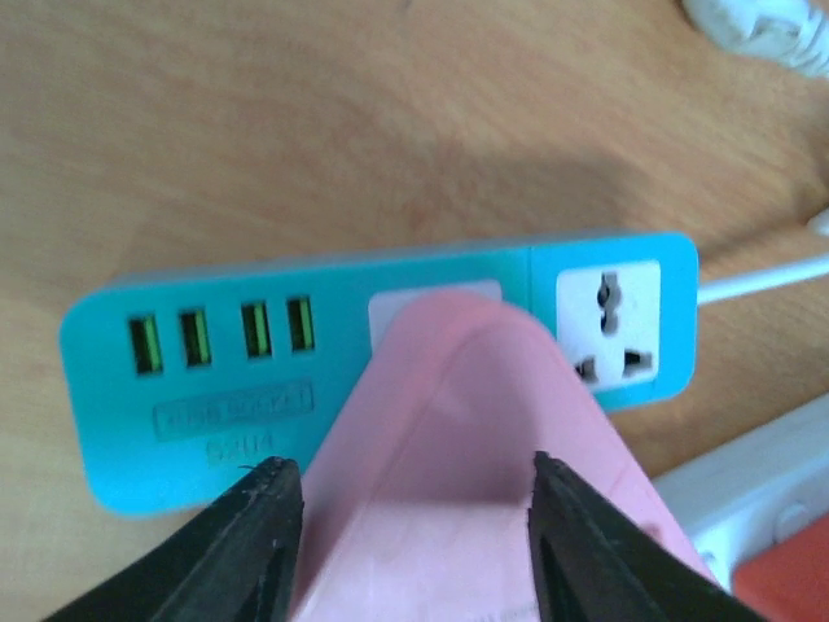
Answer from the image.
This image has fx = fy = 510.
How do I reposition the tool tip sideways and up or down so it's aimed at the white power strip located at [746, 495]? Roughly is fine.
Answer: 111mm to the right / 57mm down
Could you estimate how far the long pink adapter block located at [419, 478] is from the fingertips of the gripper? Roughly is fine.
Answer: Roughly 4mm
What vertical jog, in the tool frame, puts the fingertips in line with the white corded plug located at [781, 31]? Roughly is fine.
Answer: 80mm up
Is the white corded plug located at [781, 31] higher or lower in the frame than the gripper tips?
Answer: Higher
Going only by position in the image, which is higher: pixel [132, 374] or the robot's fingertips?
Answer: Pixel [132, 374]
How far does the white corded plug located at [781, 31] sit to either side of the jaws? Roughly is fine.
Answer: 105mm to the right
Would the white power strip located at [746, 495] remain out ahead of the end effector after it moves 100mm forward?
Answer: No
